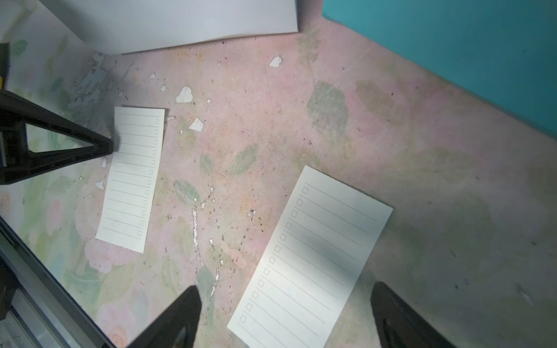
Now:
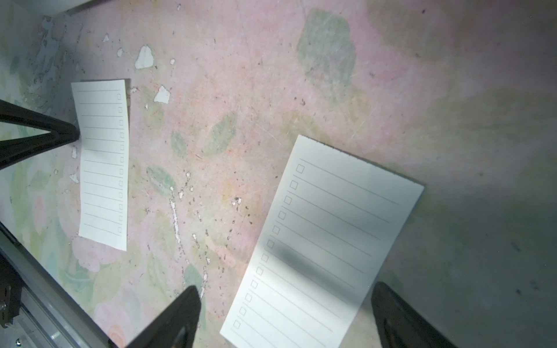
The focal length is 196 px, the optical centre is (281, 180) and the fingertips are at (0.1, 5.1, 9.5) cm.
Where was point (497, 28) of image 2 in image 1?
[436, 111]
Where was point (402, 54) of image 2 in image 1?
[378, 118]
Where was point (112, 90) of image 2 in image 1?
[152, 116]
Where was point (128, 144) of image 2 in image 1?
[159, 160]
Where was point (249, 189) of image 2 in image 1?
[262, 204]
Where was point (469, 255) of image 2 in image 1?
[424, 260]
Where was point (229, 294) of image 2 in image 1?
[237, 292]
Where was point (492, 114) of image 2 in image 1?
[435, 163]
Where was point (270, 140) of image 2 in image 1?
[283, 167]
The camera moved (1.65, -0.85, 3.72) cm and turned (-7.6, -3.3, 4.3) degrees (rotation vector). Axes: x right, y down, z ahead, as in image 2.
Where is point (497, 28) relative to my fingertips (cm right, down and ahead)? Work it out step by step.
Same point in image 1: (436, 111)
Lens distortion: small
Without the rotation = (436, 111) rotated by (7.6, 3.3, -4.3) degrees = (459, 62)
Parallax in x = 459 - 497 = -38 px
Pixels from centre = 459 - 281 = 178 px
Depth = (focal length * move right - pixels from centre * move ahead) / parallax = (196 * 1.65 - 178 * 3.72) / (-38) = (323.4 - 662.16) / (-38) = -338.76 / (-38) = 8.9 cm
Right of the camera ~ 9.8 cm
Down from the camera ~ -6.5 cm
Offset = (right, down, depth) - fingertips = (9.8, -6.5, 8.9) - (0.1, 5.1, 9.5) = (9.7, -11.6, -0.6) cm
If I closed now, would that point be between the fingertips? no
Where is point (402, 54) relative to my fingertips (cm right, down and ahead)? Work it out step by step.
Same point in image 1: (378, 118)
Lens distortion: small
Without the rotation = (378, 118) rotated by (7.6, 3.3, -4.3) degrees = (392, 77)
Parallax in y = 77 - 54 = 23 px
Pixels from centre = 77 - 180 = -103 px
Depth = (focal length * move down - pixels from centre * move ahead) / parallax = (196 * (-0.85) - (-103) * 3.72) / 23 = (-166.6 - (-383.16)) / 23 = 216.56 / 23 = 9.4 cm
Right of the camera ~ 5.8 cm
Down from the camera ~ -5.7 cm
Offset = (right, down, depth) - fingertips = (5.8, -5.7, 9.4) - (0.1, 5.1, 9.5) = (5.7, -10.8, -0.1) cm
If I closed now, would that point be between the fingertips? no
